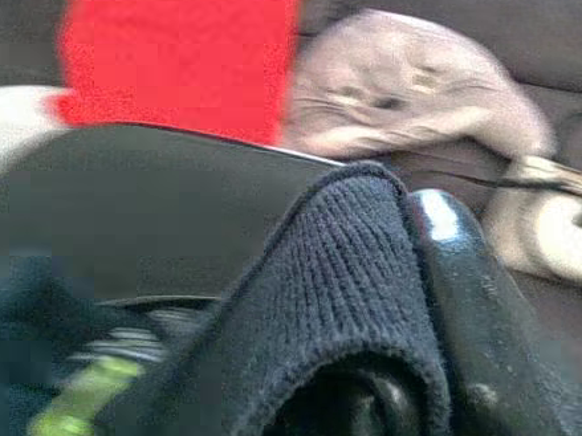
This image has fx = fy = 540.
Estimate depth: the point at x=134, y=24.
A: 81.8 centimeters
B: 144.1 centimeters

A: 81.8 centimeters

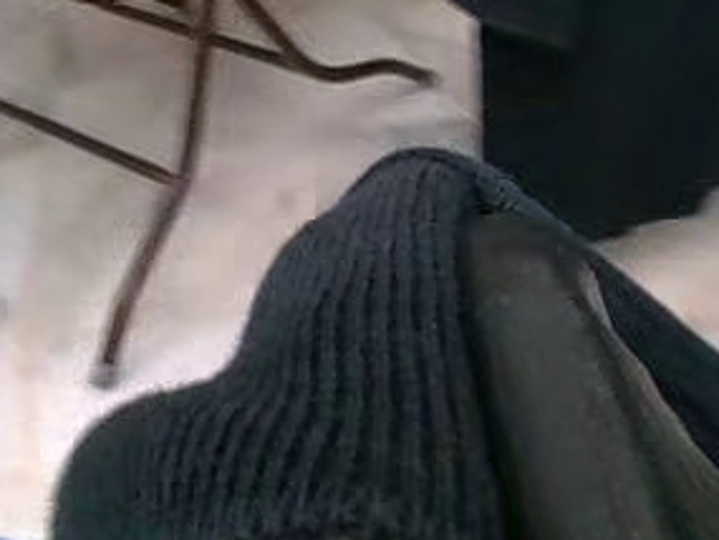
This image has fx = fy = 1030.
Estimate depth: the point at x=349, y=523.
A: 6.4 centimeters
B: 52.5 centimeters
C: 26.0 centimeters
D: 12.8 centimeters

A: 6.4 centimeters

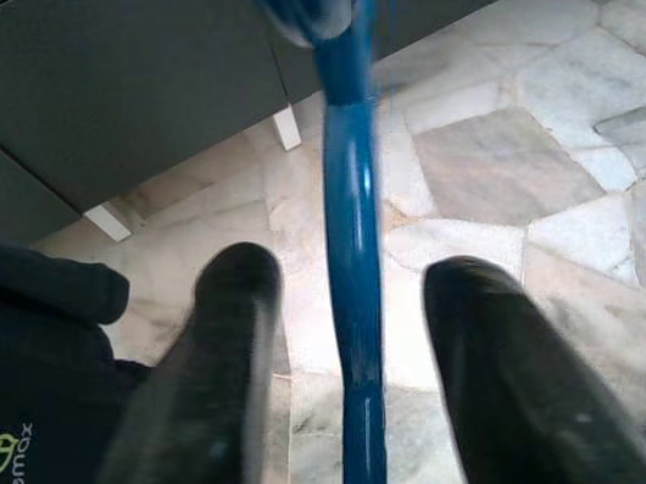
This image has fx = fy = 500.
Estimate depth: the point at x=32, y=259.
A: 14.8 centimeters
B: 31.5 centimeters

B: 31.5 centimeters

